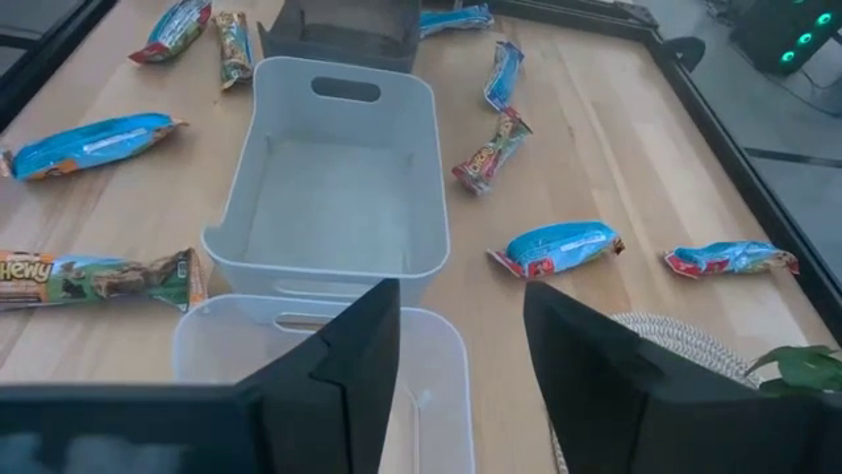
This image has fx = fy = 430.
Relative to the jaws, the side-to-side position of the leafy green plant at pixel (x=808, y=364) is 0.205 metres right.
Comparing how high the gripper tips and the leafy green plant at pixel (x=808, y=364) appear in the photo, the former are higher.
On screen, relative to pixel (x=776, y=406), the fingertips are higher.
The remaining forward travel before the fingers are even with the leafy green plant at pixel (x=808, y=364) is 0.102 metres.
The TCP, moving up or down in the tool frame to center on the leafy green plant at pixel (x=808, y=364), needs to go 0.094 metres down.
